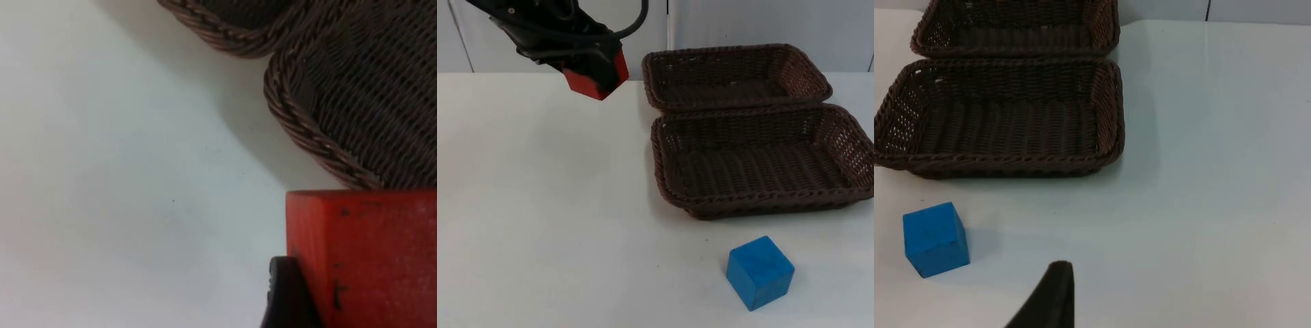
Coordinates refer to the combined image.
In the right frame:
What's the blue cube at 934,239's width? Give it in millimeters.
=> Close to 62mm.
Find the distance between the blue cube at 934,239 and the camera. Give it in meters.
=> Approximately 0.405m.
